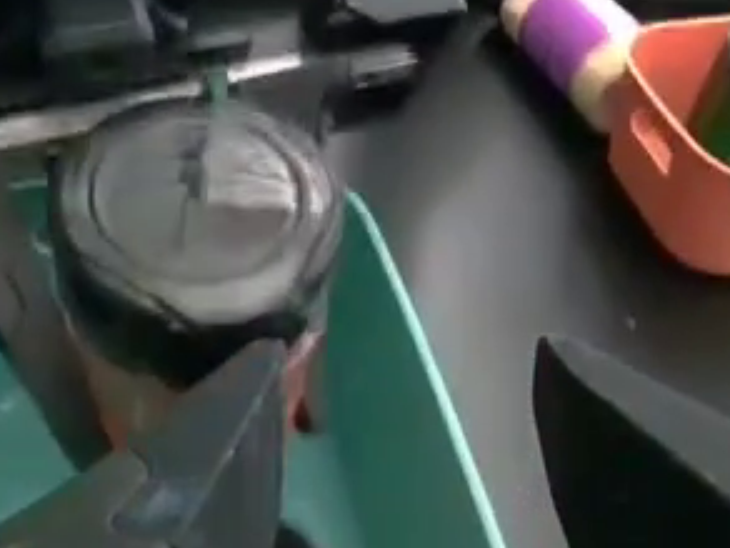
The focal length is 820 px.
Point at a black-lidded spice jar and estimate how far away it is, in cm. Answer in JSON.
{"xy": [196, 193], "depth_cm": 12.0}
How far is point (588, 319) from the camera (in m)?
0.310
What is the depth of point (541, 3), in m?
0.403
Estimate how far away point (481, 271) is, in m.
0.325
